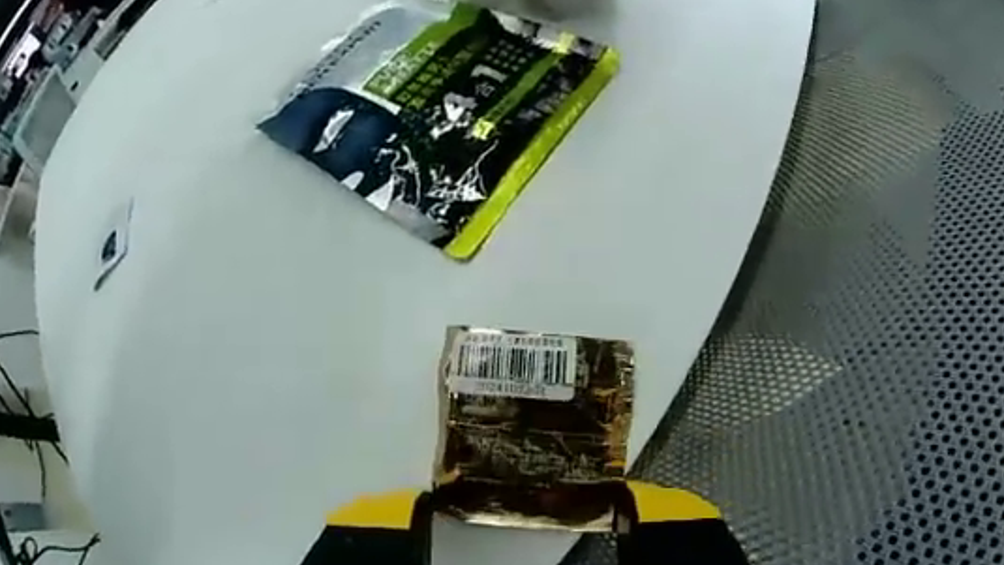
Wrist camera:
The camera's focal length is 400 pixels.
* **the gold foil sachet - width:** 59 mm
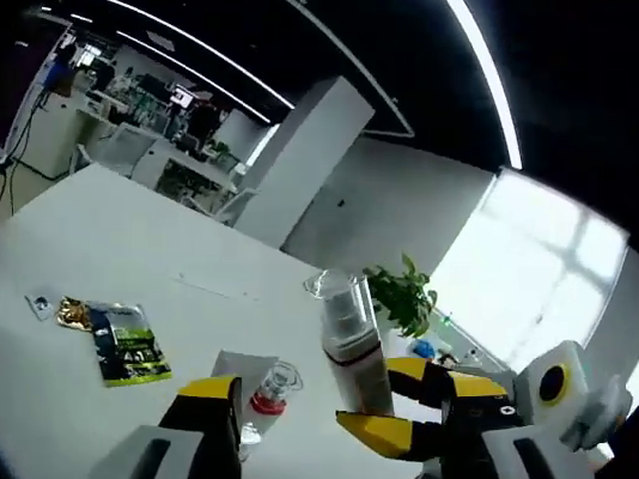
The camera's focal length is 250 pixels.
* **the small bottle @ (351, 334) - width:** 28 mm
